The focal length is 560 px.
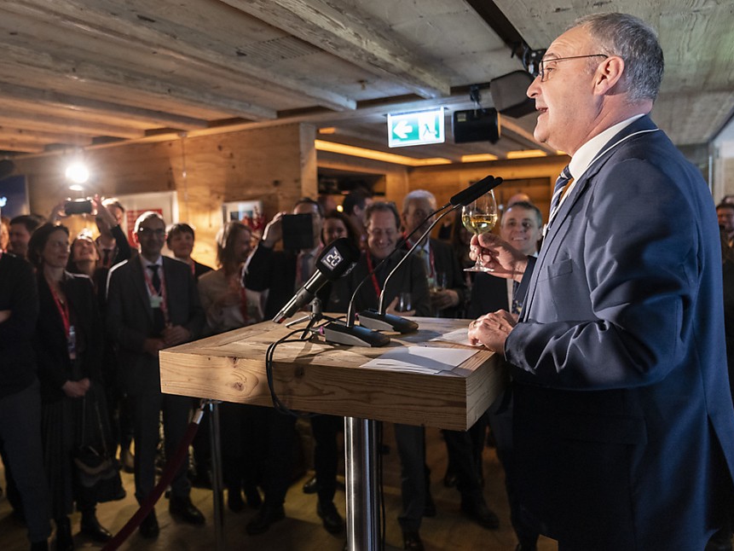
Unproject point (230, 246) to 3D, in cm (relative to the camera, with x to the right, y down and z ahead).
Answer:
(-89, -19, 365)

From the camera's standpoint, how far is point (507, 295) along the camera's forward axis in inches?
112

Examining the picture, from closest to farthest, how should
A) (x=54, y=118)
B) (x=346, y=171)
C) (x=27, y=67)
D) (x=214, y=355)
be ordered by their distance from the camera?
1. (x=214, y=355)
2. (x=27, y=67)
3. (x=54, y=118)
4. (x=346, y=171)

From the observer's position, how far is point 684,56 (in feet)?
11.8

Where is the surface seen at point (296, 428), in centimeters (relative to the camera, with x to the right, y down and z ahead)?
(-44, 95, 349)

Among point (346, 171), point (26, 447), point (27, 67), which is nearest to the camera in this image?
point (26, 447)

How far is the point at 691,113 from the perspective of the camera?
220 inches

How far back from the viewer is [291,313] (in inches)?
52.0

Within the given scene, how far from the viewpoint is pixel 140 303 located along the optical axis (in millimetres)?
3076

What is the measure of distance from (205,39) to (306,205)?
1.12 m

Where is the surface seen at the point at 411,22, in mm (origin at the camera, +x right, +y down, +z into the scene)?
(237, -1353, 2997)

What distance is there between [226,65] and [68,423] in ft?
7.09

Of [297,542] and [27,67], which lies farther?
[27,67]

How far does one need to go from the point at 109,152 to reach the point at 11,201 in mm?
1878

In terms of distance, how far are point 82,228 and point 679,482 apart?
6853 mm

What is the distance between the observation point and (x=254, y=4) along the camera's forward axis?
2.37m

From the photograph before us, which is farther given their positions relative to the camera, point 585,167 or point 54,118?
point 54,118

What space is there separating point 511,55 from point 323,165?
4609mm

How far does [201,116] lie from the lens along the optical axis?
199 inches

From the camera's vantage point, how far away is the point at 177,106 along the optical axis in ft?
14.9

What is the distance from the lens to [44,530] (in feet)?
8.28

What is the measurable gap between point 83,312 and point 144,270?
0.38 metres
